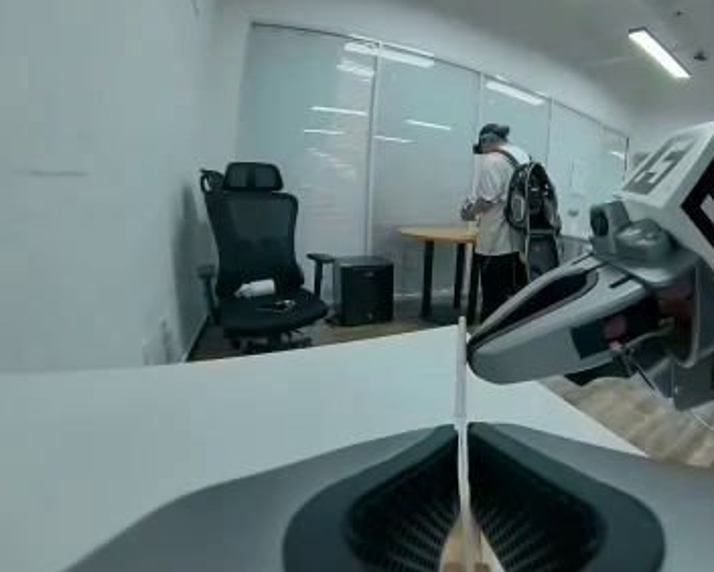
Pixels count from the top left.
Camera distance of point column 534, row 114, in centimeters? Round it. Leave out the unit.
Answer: 272
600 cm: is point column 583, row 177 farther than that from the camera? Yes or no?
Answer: no
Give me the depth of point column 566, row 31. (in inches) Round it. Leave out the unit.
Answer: 96
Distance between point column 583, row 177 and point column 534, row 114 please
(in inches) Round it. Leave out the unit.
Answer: 47
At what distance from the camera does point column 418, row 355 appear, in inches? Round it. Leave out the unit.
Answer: 19
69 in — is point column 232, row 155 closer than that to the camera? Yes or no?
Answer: no
